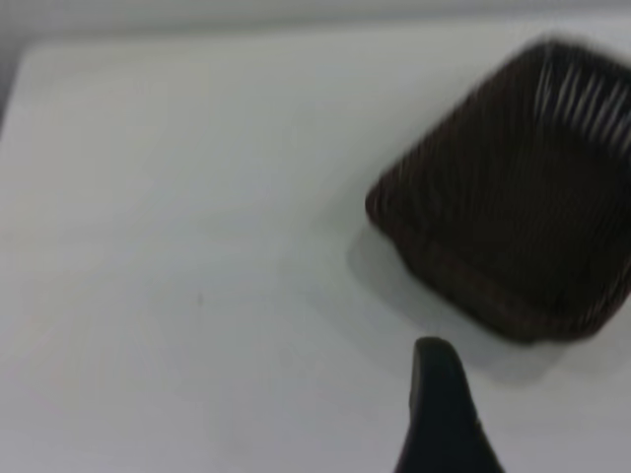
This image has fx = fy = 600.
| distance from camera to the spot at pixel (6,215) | 57.4 centimetres. |
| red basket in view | No. |
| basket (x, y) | (513,207) |
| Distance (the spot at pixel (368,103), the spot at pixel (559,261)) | 26.0 centimetres. |
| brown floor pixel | Brown floor not visible. |
